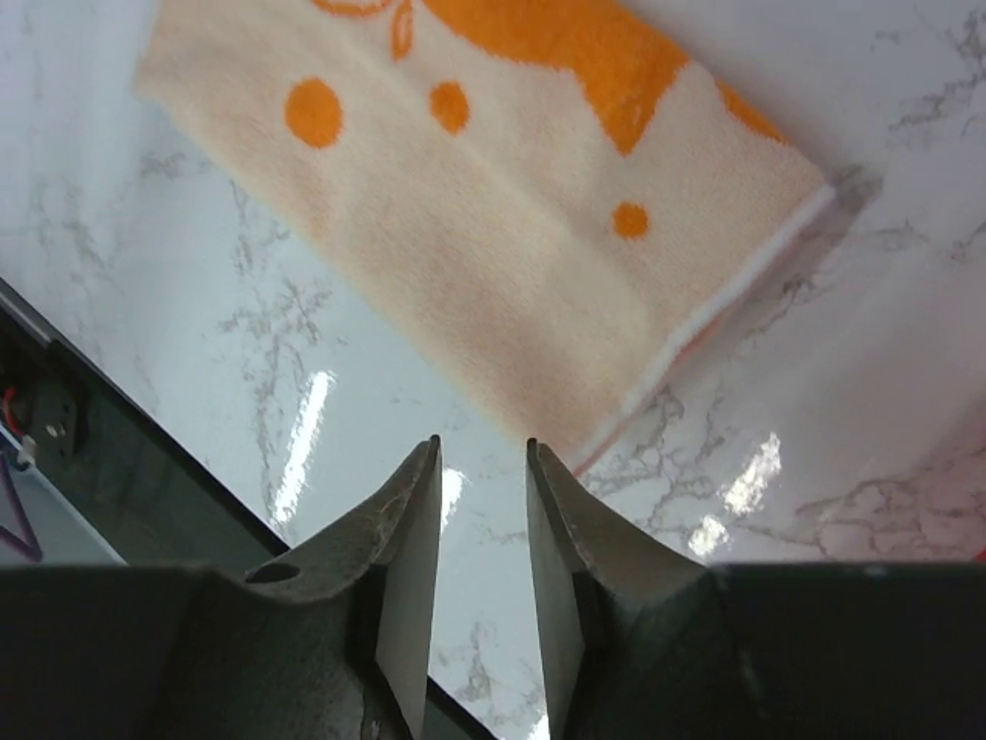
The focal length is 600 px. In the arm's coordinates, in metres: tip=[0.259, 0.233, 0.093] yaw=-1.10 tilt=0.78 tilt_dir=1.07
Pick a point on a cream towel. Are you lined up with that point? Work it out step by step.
Cream towel: at (543, 191)
Where the gripper would land if lowered vertically: (573, 394)
Offset right in the image ≈ -0.011 m
Offset up in the image ≈ 0.065 m
Image right, in the arm's axes = (cos(yaw), sin(yaw)) = (cos(-1.10), sin(-1.10)) = (0.454, -0.891)
Image up, in the arm's axes = (-sin(yaw), cos(yaw)) = (0.891, 0.454)
Move = offset right × image right + offset up × image up = -0.011 × (0.454, -0.891) + 0.065 × (0.891, 0.454) = (0.053, 0.039) m
New position = tip + move = (0.259, 0.233) + (0.053, 0.039) = (0.312, 0.272) m
Distance to move = √(0.053² + 0.039²) = 0.066 m
Lined up (within 0.02 m)? 0.066 ≥ 0.02, so no
